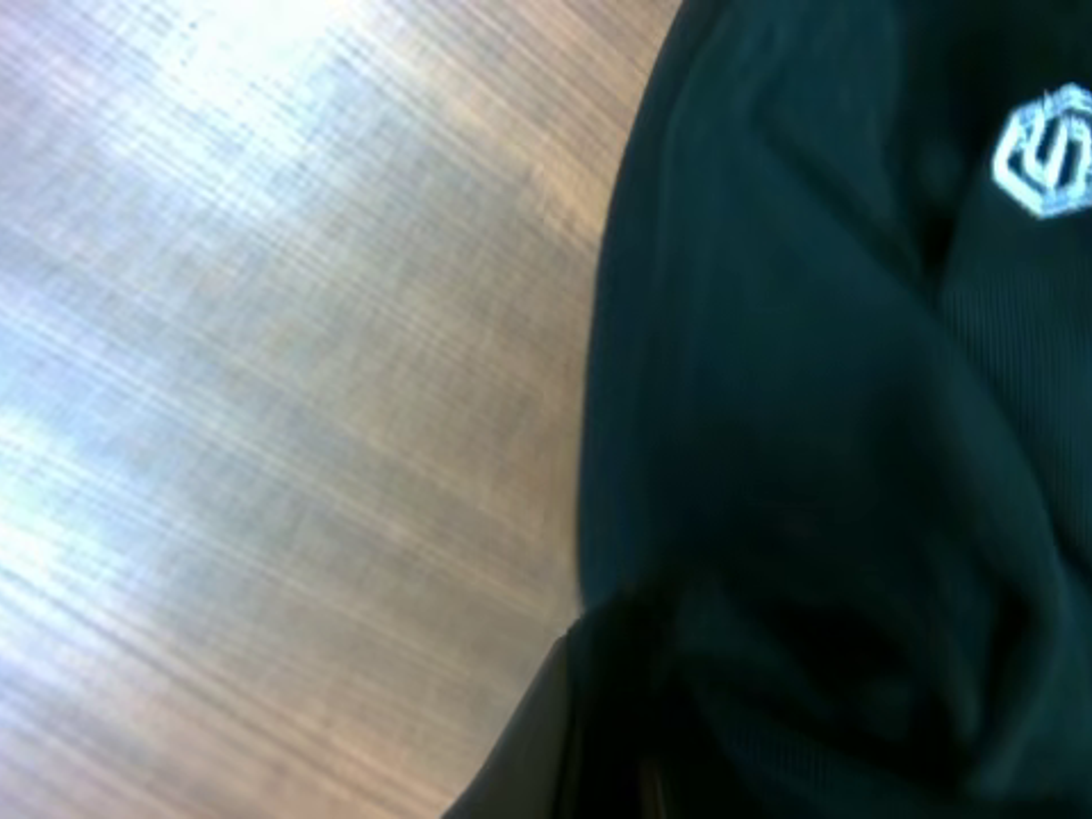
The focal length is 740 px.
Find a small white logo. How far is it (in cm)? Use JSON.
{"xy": [1054, 171], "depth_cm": 16.9}
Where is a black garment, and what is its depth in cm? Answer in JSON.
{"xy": [963, 462], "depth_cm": 17.3}
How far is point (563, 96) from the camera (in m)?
0.158
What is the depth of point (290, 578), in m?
0.165
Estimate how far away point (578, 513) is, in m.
0.174
